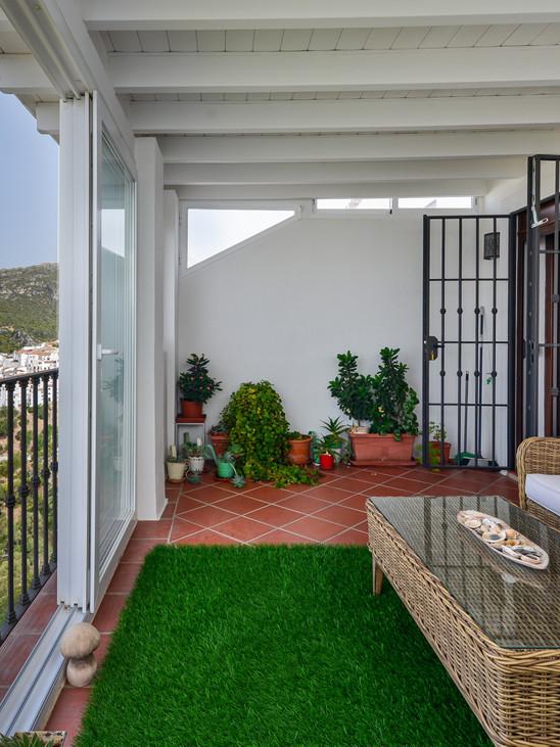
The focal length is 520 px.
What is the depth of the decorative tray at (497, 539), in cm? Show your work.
Edges: (460, 510), (545, 569)
Real size: about 35.0 cm
Size in pixels = sqrt((545 - 460)^2 + (569 - 510)^2) = 103 px
Distance = focal length * real size / size in pixels = 520 * 35.0 / 103 = 176.7 cm
